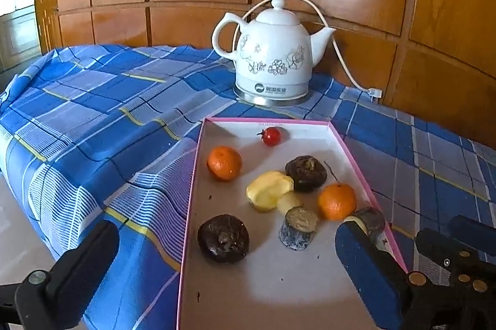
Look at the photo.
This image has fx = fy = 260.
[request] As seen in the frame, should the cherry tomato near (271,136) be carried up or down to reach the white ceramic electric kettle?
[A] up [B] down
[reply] A
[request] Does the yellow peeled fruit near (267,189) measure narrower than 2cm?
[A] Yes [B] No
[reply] B
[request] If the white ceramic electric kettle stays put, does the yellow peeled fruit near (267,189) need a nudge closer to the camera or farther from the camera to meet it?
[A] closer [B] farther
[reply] B
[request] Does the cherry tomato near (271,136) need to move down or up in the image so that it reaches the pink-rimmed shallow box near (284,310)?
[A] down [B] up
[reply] A
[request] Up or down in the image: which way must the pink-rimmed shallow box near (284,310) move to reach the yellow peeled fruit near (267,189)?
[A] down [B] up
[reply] B
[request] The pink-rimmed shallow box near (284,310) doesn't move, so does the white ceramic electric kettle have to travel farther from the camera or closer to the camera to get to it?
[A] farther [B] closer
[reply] B
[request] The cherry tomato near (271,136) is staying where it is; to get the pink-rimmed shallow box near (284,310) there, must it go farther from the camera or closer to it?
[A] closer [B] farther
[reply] B
